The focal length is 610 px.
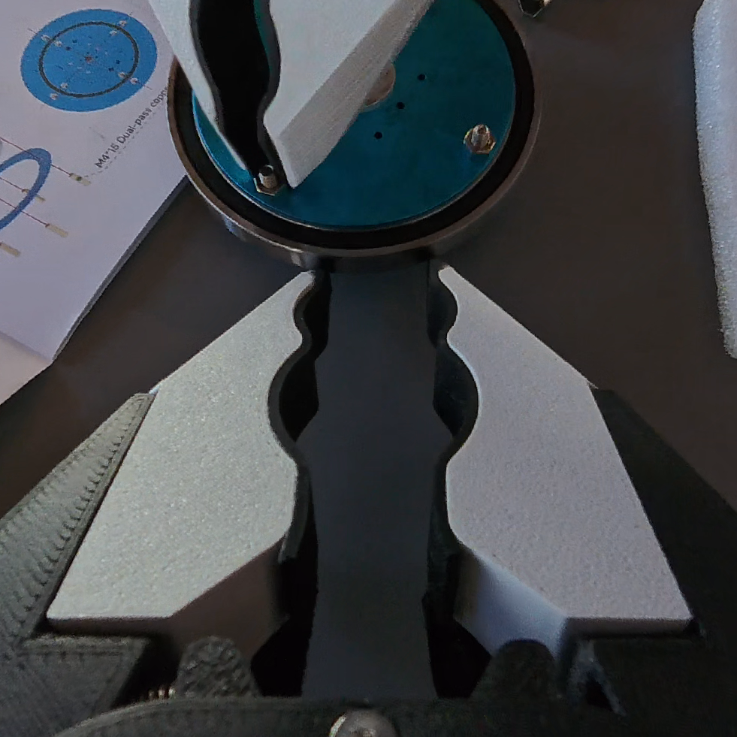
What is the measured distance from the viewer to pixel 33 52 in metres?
0.18

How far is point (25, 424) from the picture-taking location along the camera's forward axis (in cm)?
15.1

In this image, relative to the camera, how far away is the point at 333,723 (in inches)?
2.14

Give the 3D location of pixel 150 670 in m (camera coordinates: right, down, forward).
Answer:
(-0.022, 0.031, 0.065)

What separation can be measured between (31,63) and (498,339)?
16.8 cm

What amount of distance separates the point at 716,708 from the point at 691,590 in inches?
0.48

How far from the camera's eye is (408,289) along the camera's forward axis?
0.16 meters

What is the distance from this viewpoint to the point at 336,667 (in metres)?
0.14

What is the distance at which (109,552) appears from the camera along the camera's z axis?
0.07 metres

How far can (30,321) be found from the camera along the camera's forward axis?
0.515ft

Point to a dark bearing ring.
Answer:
[520,81]

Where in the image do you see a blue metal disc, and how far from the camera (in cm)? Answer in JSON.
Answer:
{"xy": [403, 167], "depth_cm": 14.2}

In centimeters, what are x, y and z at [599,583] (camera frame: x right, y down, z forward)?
(2.6, 2.3, 6.8)

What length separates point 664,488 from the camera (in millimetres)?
78
